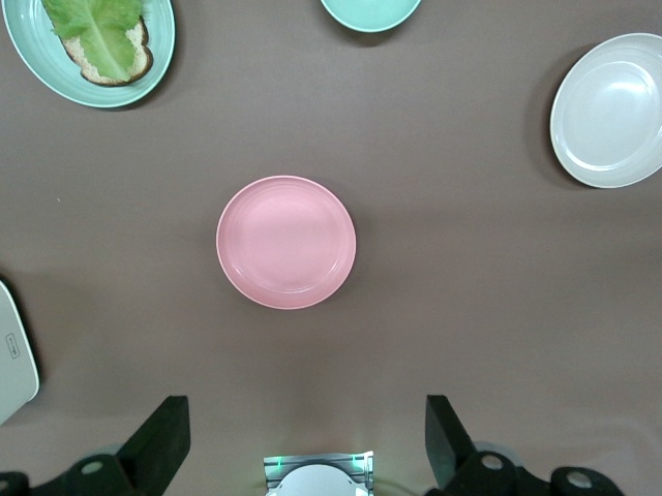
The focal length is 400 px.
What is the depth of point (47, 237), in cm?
58.1
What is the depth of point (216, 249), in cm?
56.6
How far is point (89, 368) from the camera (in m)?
0.645
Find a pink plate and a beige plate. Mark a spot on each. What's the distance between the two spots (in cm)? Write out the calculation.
Pink plate: pixel (286, 242), depth ≈ 59.3 cm
Beige plate: pixel (611, 109), depth ≈ 54.1 cm
Offset in the image plane ≈ 48.4 cm
Depth offset = 59.3 - 54.1 = 5.2 cm
Straight-line distance = √(offset in the image plane² + depth offset²) = √(48.4² + 5.2²) = 48.7 cm
